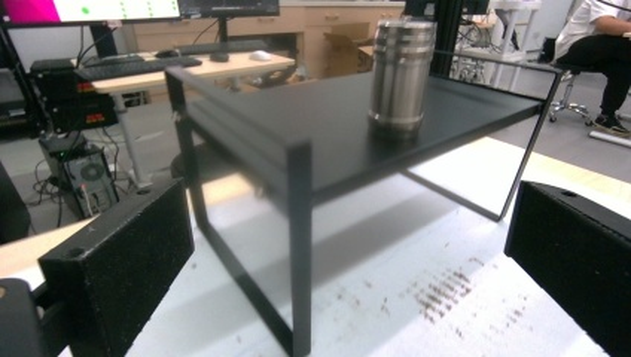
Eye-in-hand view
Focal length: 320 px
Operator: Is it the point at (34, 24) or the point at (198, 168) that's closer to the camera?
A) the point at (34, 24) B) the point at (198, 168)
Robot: B
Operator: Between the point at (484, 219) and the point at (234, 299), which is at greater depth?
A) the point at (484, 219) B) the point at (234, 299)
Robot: A
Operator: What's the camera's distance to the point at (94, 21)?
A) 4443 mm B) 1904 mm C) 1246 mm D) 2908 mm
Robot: C
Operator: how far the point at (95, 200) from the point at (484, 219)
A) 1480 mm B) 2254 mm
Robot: A
